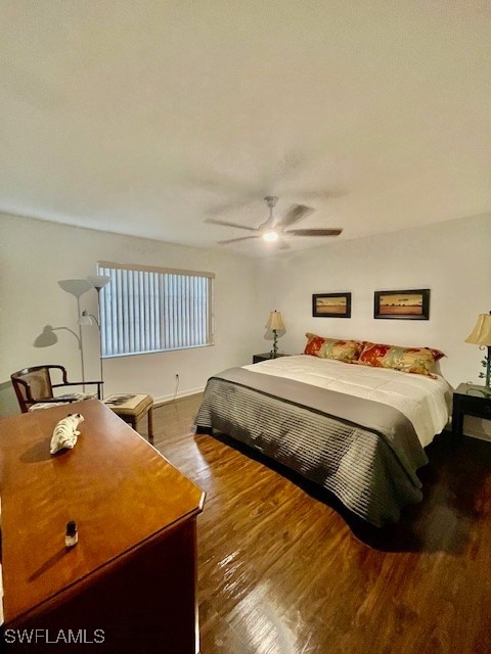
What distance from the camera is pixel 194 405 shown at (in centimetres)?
401

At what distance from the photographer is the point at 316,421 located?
2.10m

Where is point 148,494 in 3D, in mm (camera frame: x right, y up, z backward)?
(-328, -567, -940)

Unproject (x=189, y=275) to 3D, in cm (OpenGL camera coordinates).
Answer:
(-88, 82, -439)

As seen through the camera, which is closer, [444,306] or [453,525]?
[453,525]

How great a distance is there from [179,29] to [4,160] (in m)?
1.60

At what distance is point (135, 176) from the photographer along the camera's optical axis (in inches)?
82.0

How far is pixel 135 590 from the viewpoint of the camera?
748 millimetres

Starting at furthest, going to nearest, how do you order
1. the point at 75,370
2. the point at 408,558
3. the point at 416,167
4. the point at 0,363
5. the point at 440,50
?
the point at 75,370
the point at 0,363
the point at 416,167
the point at 408,558
the point at 440,50

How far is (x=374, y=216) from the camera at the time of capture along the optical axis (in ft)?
9.68

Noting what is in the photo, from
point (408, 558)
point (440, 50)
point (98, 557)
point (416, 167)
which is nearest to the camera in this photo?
point (98, 557)

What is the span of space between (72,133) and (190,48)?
3.03 ft

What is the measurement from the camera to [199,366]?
4.64 metres

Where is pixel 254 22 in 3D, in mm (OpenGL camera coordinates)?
(31, 1076, -981)

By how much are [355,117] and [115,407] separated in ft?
9.19

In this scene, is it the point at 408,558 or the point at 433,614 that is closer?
the point at 433,614

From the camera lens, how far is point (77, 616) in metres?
0.65

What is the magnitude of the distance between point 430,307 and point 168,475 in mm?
3463

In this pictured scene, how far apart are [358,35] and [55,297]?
3.44 meters

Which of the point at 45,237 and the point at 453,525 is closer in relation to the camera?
the point at 453,525

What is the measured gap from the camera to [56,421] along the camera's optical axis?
4.99ft

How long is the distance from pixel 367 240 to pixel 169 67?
3364 mm

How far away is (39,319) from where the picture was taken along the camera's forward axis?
10.1 ft
